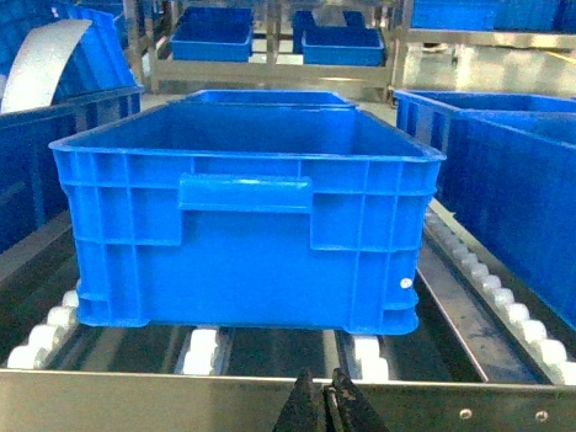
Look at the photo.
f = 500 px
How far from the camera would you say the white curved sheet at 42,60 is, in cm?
It's roughly 72.6 cm from the lens.
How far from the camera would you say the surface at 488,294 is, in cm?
It's roughly 57.2 cm from the lens.
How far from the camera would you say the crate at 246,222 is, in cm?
It's roughly 40.6 cm from the lens.
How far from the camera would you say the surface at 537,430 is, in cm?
It's roughly 35.9 cm from the lens.
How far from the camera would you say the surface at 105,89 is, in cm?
It's roughly 97.0 cm from the lens.
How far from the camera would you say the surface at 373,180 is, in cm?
It's roughly 39.3 cm from the lens.
